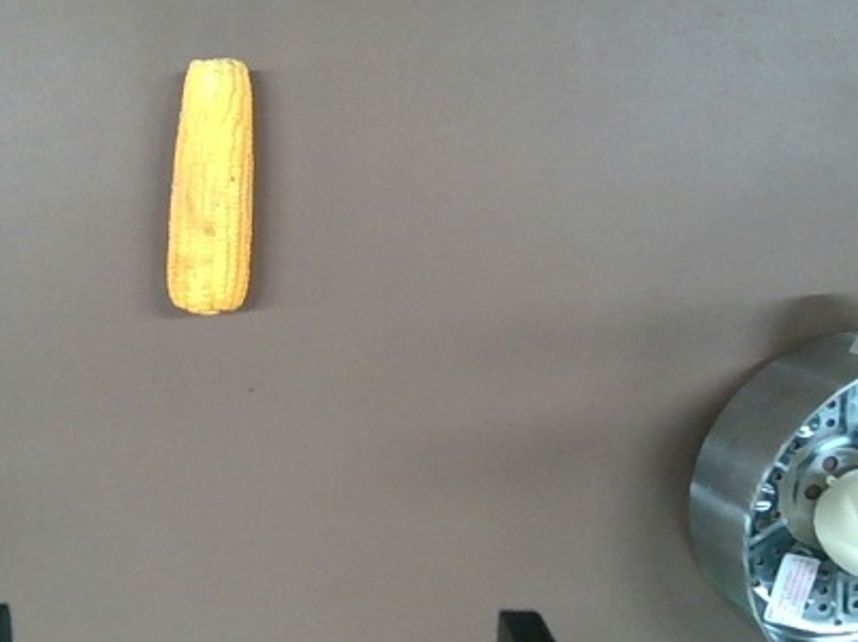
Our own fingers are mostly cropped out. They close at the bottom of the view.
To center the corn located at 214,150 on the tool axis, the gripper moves 2 inches to the left and 5 inches up.
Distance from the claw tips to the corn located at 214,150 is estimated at 15 inches.
